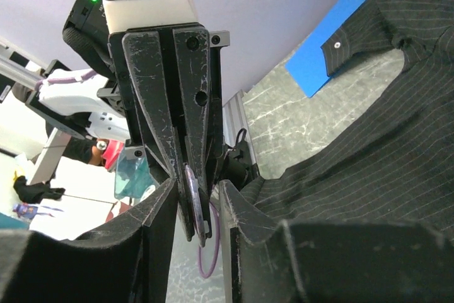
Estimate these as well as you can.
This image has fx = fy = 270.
**I want to know the distance between the gripper fingertips and the brooch at pixel (192, 201). Use centimeters. Round it.**
Something like 1 centimeter.

